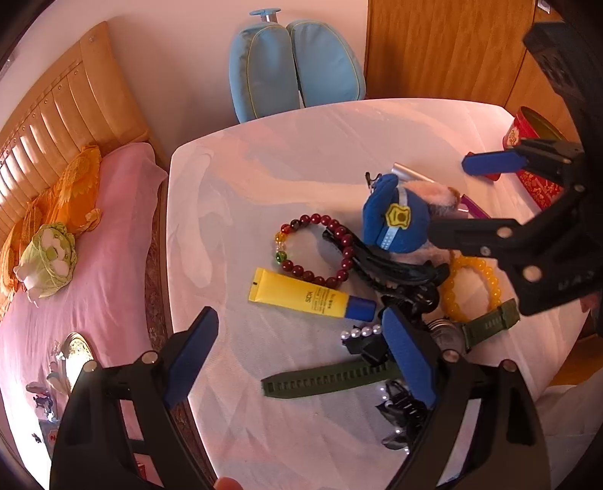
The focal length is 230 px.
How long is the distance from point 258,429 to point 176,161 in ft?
1.09

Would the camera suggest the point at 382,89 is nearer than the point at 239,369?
No

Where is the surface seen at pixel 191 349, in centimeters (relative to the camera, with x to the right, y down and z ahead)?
(-4.5, 4.3, 8.1)

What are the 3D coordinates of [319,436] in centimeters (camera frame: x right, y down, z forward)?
(1.4, 14.5, 13.2)

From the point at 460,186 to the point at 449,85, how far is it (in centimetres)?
62.5

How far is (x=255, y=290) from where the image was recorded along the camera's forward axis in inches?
7.31

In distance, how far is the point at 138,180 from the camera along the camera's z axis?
2.062 feet

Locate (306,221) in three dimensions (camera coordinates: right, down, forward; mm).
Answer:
(5, -21, 213)

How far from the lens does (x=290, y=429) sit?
0.14m

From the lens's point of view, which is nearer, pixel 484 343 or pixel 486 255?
pixel 486 255

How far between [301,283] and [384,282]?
6.5cm

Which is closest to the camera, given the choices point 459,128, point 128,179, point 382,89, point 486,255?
point 486,255

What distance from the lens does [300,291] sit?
0.576 feet

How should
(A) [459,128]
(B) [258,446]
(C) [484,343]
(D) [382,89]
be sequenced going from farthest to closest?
1. (D) [382,89]
2. (A) [459,128]
3. (C) [484,343]
4. (B) [258,446]

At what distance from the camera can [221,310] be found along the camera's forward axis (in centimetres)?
18.4

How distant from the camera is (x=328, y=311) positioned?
6.60 inches

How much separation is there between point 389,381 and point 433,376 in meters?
0.11

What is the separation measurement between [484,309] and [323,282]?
162mm

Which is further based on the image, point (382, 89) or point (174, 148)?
point (174, 148)

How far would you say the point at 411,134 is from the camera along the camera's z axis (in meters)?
0.28

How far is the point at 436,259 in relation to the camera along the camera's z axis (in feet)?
0.54

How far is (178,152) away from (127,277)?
40.7 cm

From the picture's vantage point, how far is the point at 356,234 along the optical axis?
0.692 feet
